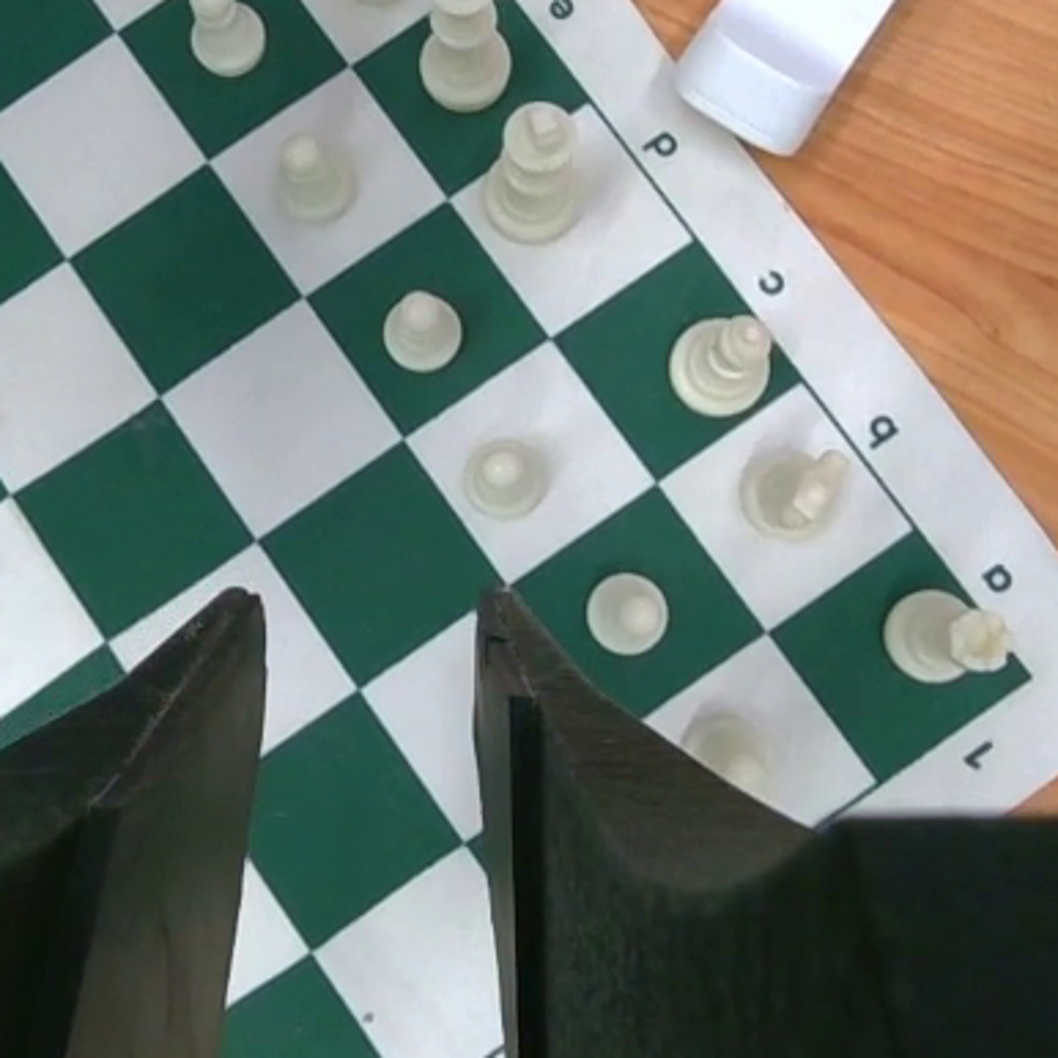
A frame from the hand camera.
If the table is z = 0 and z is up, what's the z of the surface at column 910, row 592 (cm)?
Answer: It's 0.0 cm up.
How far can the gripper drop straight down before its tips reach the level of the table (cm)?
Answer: The tips are 9.6 cm up.
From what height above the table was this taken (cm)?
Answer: It's 24.6 cm up.
